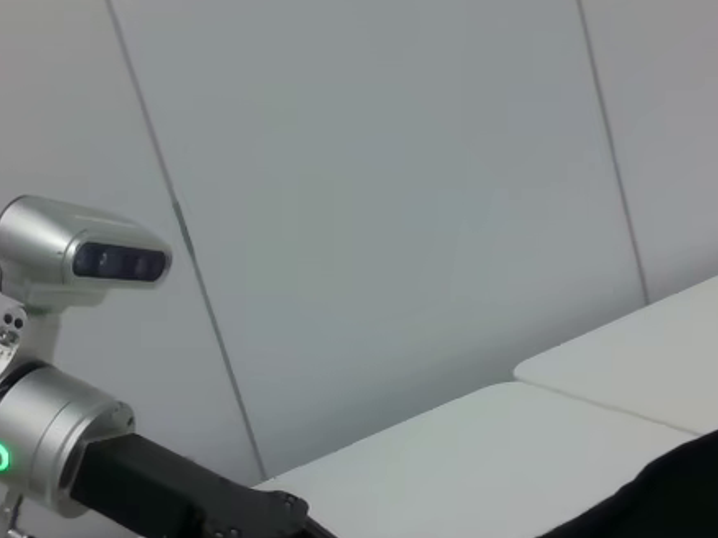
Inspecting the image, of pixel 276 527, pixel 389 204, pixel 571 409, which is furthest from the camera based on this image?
pixel 389 204

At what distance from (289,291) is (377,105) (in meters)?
0.170

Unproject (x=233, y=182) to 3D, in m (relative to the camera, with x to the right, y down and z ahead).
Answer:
(-0.100, -0.069, 0.791)

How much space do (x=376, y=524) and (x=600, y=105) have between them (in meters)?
0.447

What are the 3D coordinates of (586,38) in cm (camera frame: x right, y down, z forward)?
(19.7, -20.0, 87.9)

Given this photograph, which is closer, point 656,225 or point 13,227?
point 13,227

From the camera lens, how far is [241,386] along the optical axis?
81.4 cm

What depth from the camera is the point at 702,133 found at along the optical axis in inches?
36.68

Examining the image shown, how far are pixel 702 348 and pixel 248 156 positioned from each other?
0.379 meters

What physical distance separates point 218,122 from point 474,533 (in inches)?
14.84

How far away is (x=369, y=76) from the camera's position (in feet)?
2.684

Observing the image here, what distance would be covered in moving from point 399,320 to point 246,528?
1.363 ft

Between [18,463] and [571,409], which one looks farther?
[571,409]

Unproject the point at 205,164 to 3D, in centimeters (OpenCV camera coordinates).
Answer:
(-12.1, -8.3, 78.1)

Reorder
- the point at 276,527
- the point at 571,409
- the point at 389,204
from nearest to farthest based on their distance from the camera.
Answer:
the point at 276,527 < the point at 571,409 < the point at 389,204

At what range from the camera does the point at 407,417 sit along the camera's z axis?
0.867 meters

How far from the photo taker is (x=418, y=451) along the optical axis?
73.2cm

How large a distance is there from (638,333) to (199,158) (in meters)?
0.389

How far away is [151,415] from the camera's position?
79.0 cm

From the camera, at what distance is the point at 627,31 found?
89.1 centimetres

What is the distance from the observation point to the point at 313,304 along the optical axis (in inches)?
32.55

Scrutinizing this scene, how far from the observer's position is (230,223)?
2.605 feet

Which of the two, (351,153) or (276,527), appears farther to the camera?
(351,153)
